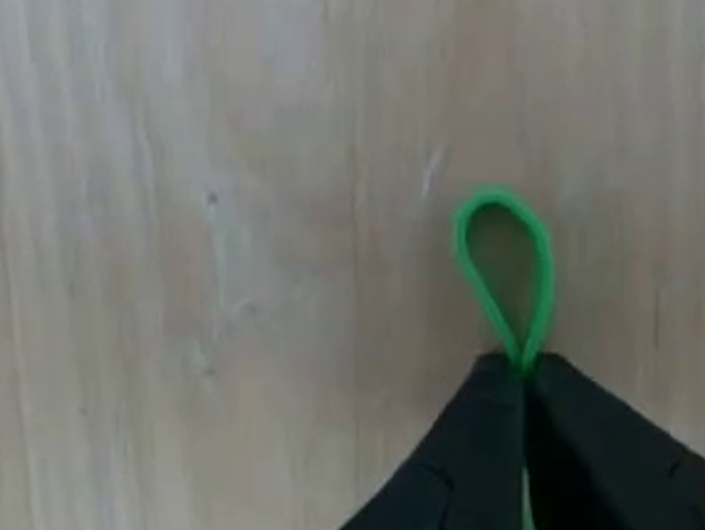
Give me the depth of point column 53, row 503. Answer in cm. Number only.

10.5

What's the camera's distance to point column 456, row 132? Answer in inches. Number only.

3.5

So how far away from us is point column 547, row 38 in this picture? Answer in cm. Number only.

8.7

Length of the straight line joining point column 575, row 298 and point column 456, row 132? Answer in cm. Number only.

2.4

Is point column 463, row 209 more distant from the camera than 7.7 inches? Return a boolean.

false

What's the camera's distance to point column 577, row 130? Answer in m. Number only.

0.088

